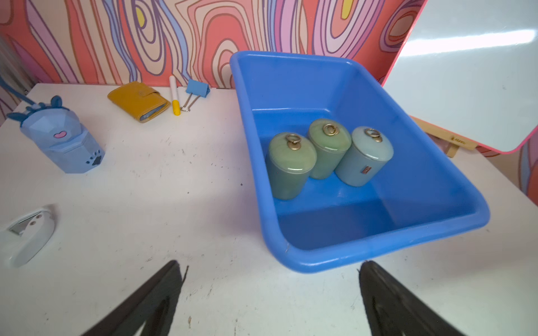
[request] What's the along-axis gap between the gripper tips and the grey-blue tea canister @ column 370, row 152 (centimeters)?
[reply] Roughly 24 centimeters
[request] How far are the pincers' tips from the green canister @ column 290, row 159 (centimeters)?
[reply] Roughly 20 centimeters
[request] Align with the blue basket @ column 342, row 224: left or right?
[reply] Right
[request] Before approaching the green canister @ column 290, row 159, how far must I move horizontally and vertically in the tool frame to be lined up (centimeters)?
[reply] Right: 3 centimeters, down: 3 centimeters
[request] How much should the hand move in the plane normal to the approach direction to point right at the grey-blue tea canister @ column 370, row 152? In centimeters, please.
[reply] Right: 17 centimeters, down: 4 centimeters
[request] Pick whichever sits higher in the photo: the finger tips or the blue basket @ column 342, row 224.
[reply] The blue basket @ column 342, row 224
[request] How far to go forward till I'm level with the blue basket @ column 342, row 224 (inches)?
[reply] Roughly 8 inches
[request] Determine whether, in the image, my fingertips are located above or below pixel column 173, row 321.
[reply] Above
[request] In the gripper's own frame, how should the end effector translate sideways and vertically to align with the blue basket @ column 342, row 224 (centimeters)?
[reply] Right: 13 centimeters, down: 15 centimeters
